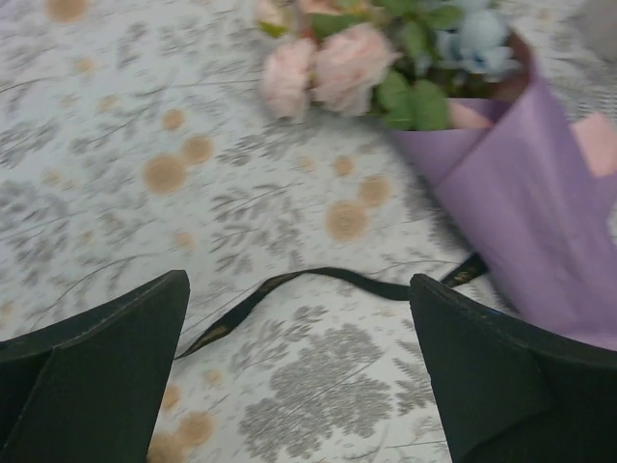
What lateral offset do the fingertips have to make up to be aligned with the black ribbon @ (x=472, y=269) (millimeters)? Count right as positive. 167
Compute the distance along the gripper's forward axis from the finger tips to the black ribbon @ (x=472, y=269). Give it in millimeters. 126
